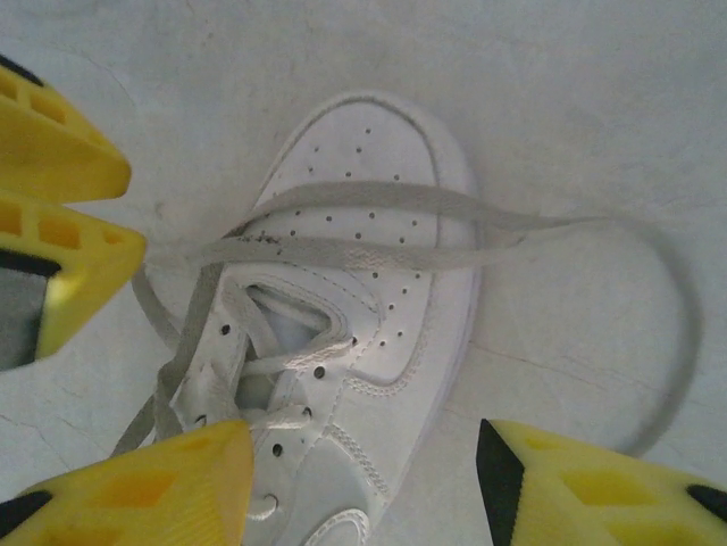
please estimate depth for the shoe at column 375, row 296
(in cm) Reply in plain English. Its depth is about 14.0 cm.
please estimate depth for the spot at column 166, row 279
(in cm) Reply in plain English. Its depth is about 22.4 cm.
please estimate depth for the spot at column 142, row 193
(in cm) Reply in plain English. Its depth is about 22.6 cm.
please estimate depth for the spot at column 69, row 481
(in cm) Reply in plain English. Its depth is about 6.7 cm.
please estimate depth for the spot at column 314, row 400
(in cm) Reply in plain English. Its depth is about 13.9 cm.
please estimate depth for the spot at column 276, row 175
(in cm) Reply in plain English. Its depth is about 15.6 cm.
